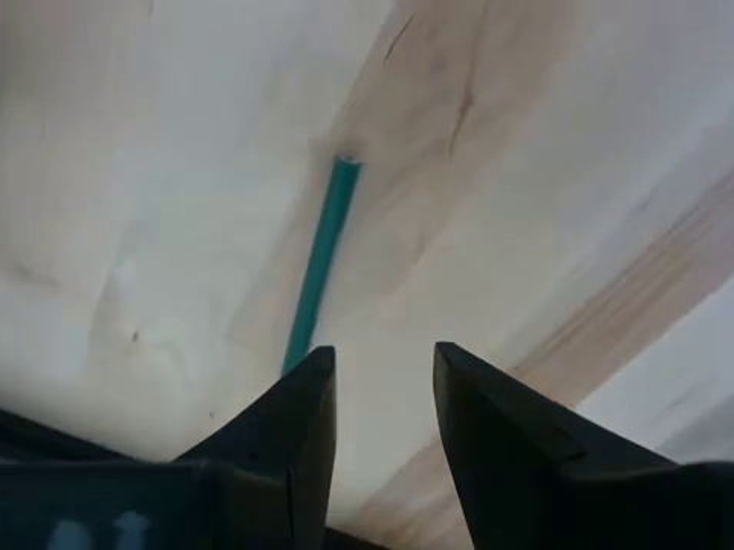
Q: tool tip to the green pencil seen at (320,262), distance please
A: 61 mm, roughly.
